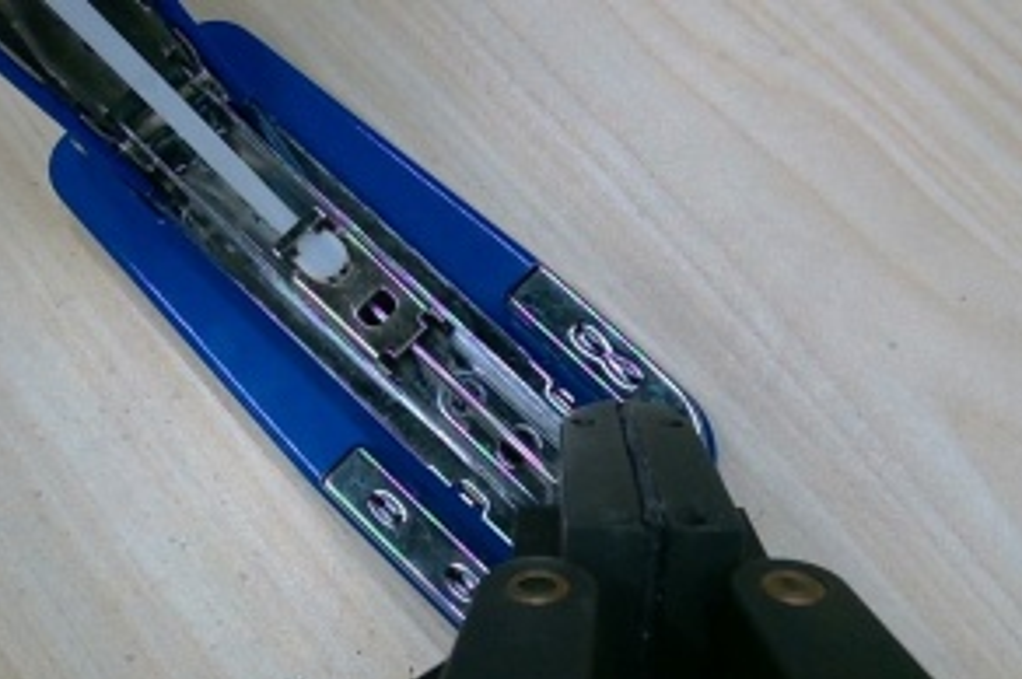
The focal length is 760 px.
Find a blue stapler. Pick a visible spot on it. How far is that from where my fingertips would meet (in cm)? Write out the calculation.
Where the fingertips would meet: at (615, 463), depth: about 11.2 cm
Blue stapler: at (404, 344), depth: about 13.4 cm
Forward = object depth - fingertip depth = 13.4 - 11.2 = 2.2 cm
Right of the fingertips: about -3.5 cm
Down from the fingertips: about -2.0 cm
Straight-line distance = sqrt(forward^2 + right^2 + down^2) = sqrt(2.2^2 + (-3.5)^2 + (-2.0)^2) = 4.6 cm
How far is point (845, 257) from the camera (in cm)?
14.9
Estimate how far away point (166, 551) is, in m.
0.138
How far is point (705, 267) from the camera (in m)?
0.149
